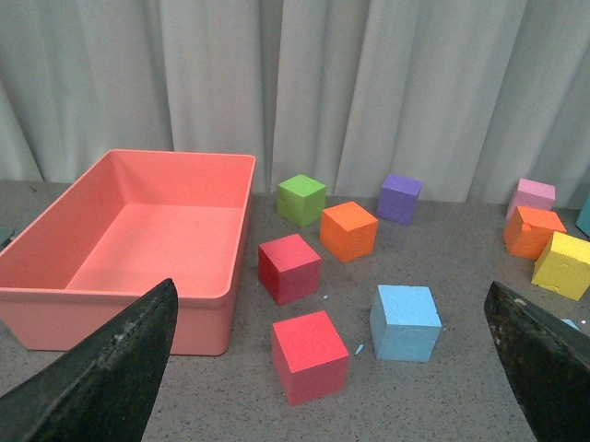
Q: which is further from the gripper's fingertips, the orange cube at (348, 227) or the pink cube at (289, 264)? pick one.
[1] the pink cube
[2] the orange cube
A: 2
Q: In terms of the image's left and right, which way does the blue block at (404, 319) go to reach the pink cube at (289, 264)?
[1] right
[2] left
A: 2
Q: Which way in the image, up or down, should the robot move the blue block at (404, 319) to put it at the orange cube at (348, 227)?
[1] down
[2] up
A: 2
